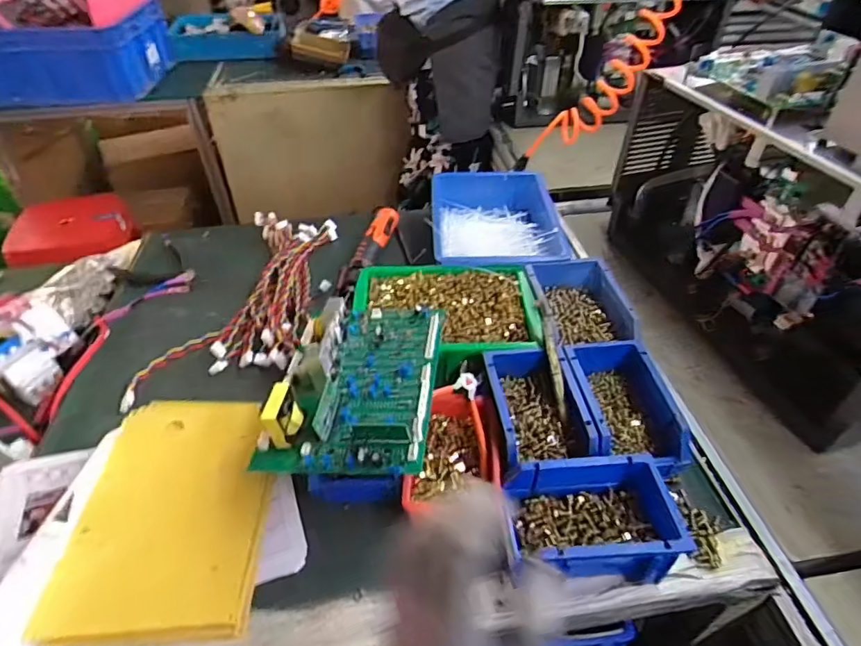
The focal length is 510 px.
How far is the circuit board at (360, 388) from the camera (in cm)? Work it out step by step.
Edges: (252, 455), (424, 453)
Actual size: about 19.4 cm
Size in pixels = sqrt((424 - 252)^2 + (455 - 453)^2) = 172 px
Distance = focal length * actual size / size in pixels = 510 * 19.4 / 172 = 57.5 cm
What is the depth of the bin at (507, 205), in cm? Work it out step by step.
Edges: (432, 219), (559, 217)
Actual size: about 22.1 cm
Size in pixels = sqrt((559 - 432)^2 + (219 - 217)^2) = 127 px
Distance = focal length * actual size / size in pixels = 510 * 22.1 / 127 = 88.7 cm
